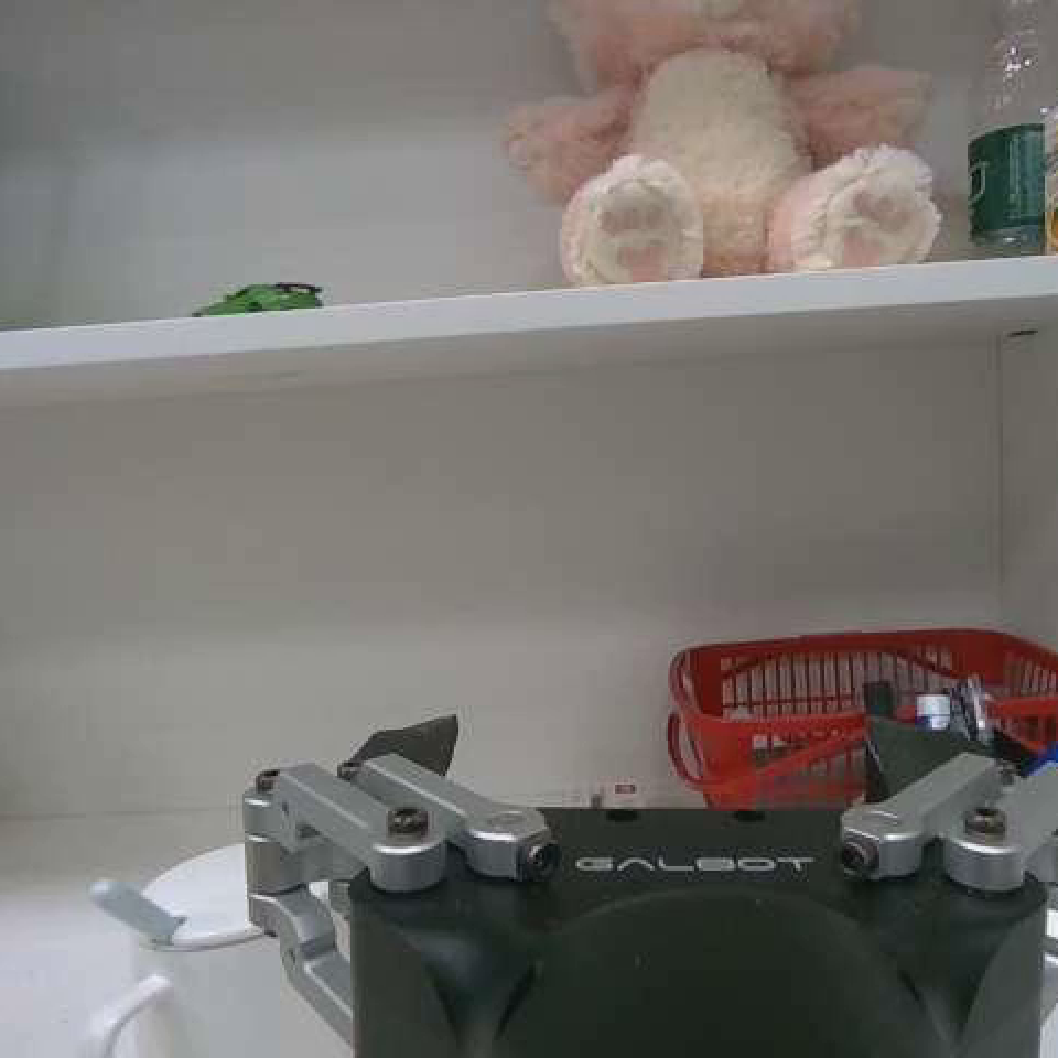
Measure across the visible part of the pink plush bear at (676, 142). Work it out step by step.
Actual span: about 23.0 cm
Edges: (508, 142), (904, 142)
Apparent span = 904 - 508 = 396 px
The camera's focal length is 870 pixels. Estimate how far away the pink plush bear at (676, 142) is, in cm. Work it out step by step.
Distance = focal length * actual span / apparent span = 870 * 23.0 / 396 = 50.5 cm
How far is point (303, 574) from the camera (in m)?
0.66
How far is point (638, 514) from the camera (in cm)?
64.9
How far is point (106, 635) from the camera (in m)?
0.68
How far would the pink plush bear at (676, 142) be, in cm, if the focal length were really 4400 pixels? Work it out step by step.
Distance = focal length * actual span / apparent span = 4400 * 23.0 / 396 = 255.6 cm
